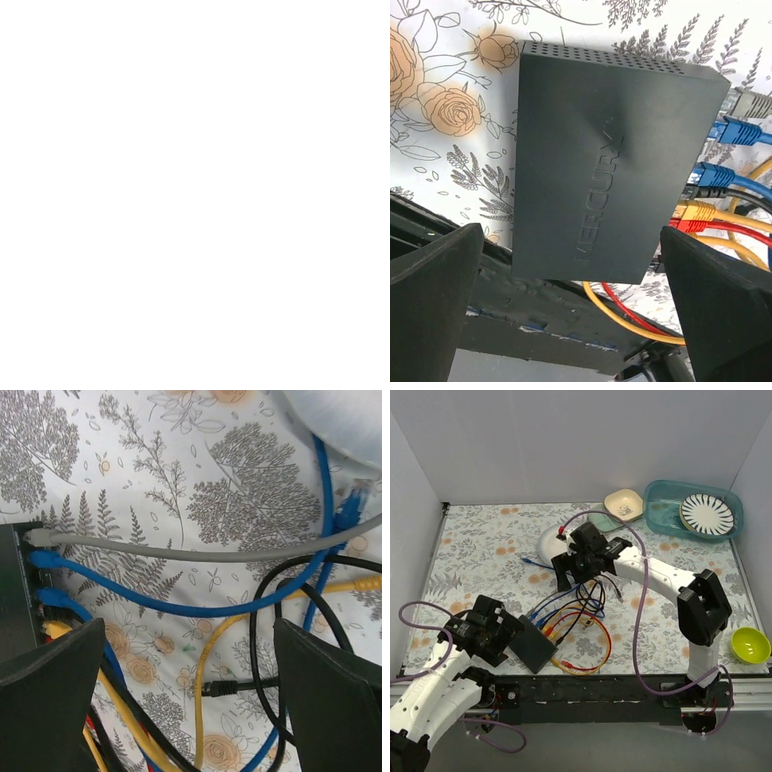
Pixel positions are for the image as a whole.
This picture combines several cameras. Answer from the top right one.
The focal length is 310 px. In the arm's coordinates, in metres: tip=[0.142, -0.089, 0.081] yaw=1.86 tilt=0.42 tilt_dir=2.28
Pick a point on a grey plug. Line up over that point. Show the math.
Grey plug: at (750, 102)
Going straight down, the gripper lands at: (546, 186)
Offset right in the image ≈ 0.106 m
Offset up in the image ≈ 0.043 m
Image right, in the arm's axes = (cos(yaw), sin(yaw)) = (cos(1.86), sin(1.86)) = (-0.285, 0.958)
Image up, in the arm's axes = (-sin(yaw), cos(yaw)) = (-0.958, -0.285)
Move = offset right × image right + offset up × image up = 0.106 × (-0.285, 0.958) + 0.043 × (-0.958, -0.285) = (-0.071, 0.089) m
Target = tip + move = (0.142, -0.089) + (-0.071, 0.089) = (0.071, 0.000) m
Distance to move = √((-0.071)² + 0.089²) = 0.114 m
Lined up to begin with (within 0.02 m)? 0.114 ≥ 0.02, so no
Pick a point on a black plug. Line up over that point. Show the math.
Black plug: at (707, 192)
Going straight down, the gripper lands at: (546, 186)
Offset right in the image ≈ 0.099 m
Offset up in the image ≈ -0.017 m
Image right, in the arm's axes = (cos(yaw), sin(yaw)) = (cos(1.86), sin(1.86)) = (-0.285, 0.958)
Image up, in the arm's axes = (-sin(yaw), cos(yaw)) = (-0.958, -0.285)
Move = offset right × image right + offset up × image up = 0.099 × (-0.285, 0.958) + (-0.017) × (-0.958, -0.285) = (-0.012, 0.100) m
Target = tip + move = (0.142, -0.089) + (-0.012, 0.100) = (0.130, 0.011) m
Distance to move = √((-0.012)² + 0.100²) = 0.101 m
Lined up to begin with (within 0.02 m)? 0.101 ≥ 0.02, so no
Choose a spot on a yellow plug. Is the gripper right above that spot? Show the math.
Yellow plug: at (694, 211)
Going straight down, the gripper lands at: (546, 186)
Offset right in the image ≈ 0.094 m
Offset up in the image ≈ -0.031 m
Image right, in the arm's axes = (cos(yaw), sin(yaw)) = (cos(1.86), sin(1.86)) = (-0.285, 0.958)
Image up, in the arm's axes = (-sin(yaw), cos(yaw)) = (-0.958, -0.285)
Move = offset right × image right + offset up × image up = 0.094 × (-0.285, 0.958) + (-0.031) × (-0.958, -0.285) = (0.003, 0.099) m
Target = tip + move = (0.142, -0.089) + (0.003, 0.099) = (0.145, 0.010) m
Distance to move = √(0.003² + 0.099²) = 0.099 m
Lined up (within 0.02 m)? 0.099 ≥ 0.02, so no
